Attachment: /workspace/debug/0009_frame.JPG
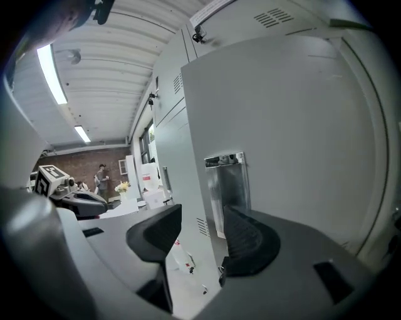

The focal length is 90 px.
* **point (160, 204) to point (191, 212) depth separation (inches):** 46
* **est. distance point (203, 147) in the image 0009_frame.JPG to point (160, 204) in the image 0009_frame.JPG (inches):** 64
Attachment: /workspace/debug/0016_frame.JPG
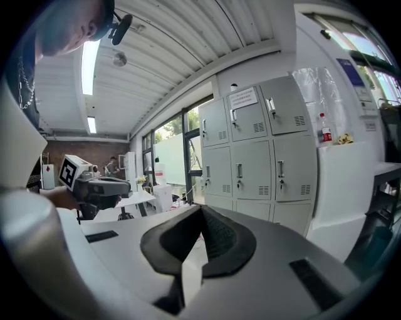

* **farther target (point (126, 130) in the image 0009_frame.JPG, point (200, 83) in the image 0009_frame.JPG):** point (126, 130) in the image 0009_frame.JPG
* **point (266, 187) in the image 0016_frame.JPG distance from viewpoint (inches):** 23
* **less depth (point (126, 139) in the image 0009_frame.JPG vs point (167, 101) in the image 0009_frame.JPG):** point (167, 101) in the image 0009_frame.JPG
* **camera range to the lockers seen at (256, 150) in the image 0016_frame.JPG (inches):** 25
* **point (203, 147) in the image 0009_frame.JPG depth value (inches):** 8
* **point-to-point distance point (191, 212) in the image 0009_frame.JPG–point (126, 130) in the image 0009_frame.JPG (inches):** 172
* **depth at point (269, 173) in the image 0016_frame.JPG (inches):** 22
